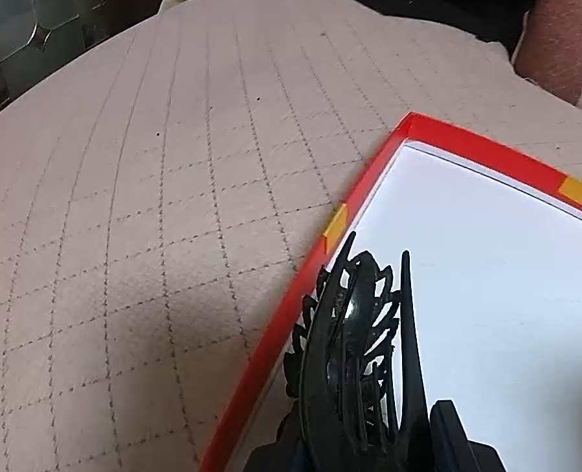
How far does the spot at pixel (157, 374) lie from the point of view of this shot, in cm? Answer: That's 16.5cm.
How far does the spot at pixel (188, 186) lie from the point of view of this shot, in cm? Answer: That's 25.4cm.
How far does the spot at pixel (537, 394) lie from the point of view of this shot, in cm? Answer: That's 14.9cm.
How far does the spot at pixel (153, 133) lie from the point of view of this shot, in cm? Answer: That's 30.2cm.
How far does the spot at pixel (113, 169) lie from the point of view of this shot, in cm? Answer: That's 27.3cm.
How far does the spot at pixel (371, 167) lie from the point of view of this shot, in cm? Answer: That's 22.3cm.
